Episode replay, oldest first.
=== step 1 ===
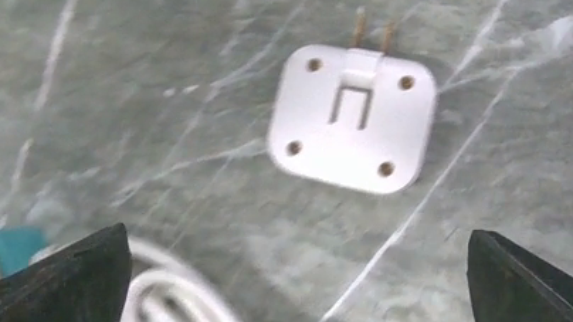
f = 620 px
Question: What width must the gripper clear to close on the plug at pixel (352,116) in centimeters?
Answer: 6.7cm

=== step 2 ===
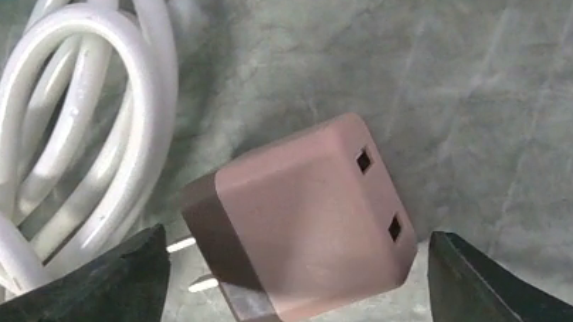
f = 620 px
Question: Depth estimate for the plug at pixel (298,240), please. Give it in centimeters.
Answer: 13.8cm

